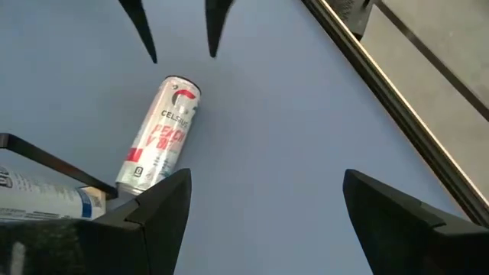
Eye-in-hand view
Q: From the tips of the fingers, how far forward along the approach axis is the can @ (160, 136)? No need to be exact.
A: Approximately 18 cm
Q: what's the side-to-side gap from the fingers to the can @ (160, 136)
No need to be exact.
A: 12 cm left
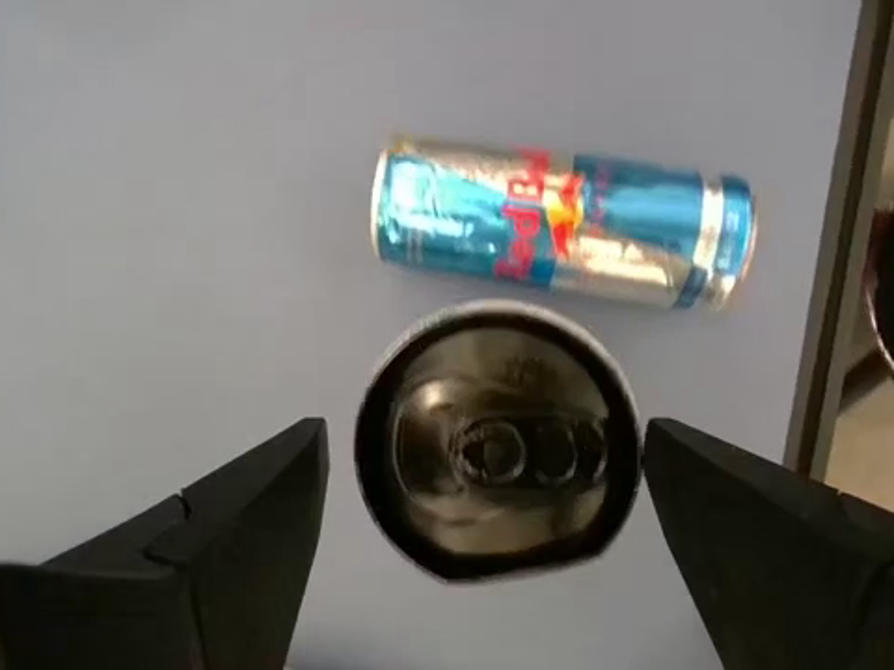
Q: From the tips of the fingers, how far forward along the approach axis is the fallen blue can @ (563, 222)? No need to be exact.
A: Approximately 12 cm
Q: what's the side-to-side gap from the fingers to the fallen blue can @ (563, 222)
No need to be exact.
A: 4 cm right
